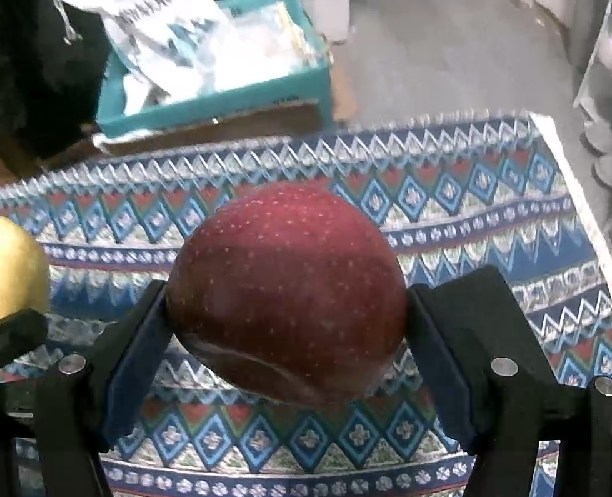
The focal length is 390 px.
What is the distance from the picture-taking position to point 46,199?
360 millimetres

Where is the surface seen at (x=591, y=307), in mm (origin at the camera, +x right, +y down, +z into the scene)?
(244, 61, 263)

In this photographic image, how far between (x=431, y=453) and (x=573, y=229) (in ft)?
0.759

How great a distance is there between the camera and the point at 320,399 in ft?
0.347

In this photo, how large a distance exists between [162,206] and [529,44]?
136.4cm

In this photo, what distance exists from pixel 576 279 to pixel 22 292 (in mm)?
386

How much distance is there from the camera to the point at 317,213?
0.102 meters

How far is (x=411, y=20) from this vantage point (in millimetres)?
1174

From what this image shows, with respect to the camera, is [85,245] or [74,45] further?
[74,45]

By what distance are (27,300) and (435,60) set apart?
1.208m

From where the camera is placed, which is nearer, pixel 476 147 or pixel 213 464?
pixel 213 464

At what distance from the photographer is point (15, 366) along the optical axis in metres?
0.274

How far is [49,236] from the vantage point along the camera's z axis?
0.343m

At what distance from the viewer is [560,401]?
7.1cm

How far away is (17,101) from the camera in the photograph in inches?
20.28

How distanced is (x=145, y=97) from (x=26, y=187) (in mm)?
251

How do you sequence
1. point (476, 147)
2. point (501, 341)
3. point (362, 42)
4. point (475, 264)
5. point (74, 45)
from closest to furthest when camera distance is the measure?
1. point (501, 341)
2. point (475, 264)
3. point (476, 147)
4. point (74, 45)
5. point (362, 42)

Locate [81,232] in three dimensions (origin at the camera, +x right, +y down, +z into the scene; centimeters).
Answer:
(-23.2, -0.9, 35.2)

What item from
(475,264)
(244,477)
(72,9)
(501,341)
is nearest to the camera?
(244,477)

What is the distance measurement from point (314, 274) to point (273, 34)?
49.6 centimetres

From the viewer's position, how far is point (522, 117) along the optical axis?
359 millimetres

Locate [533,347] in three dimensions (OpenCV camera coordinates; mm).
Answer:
(181, 85, 264)
